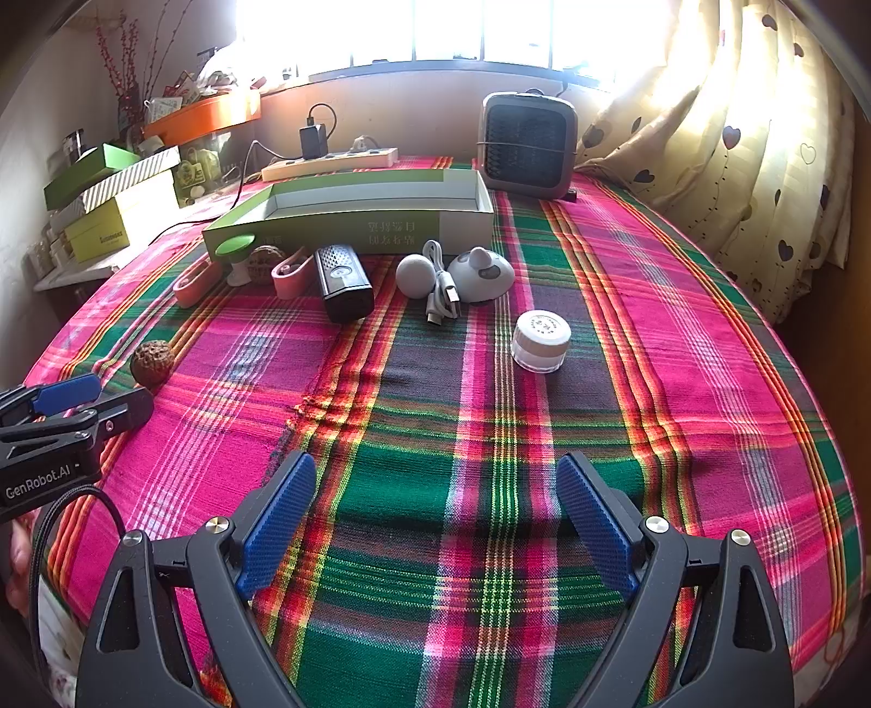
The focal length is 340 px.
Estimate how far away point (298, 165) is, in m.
0.489
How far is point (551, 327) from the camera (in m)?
0.151
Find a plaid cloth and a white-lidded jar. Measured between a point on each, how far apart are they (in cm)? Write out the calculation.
Plaid cloth: pixel (652, 327), depth ≈ 18.2 cm
White-lidded jar: pixel (541, 341), depth ≈ 14.3 cm
Gap across the image ≈ 9.5 cm
Depth gap = 18.2 - 14.3 = 3.9 cm
Distance = √(gap across the image² + depth gap²) = √(9.5² + 3.9²) = 10.3 cm
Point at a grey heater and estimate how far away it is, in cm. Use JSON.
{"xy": [527, 145], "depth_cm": 31.3}
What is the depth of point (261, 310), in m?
0.195
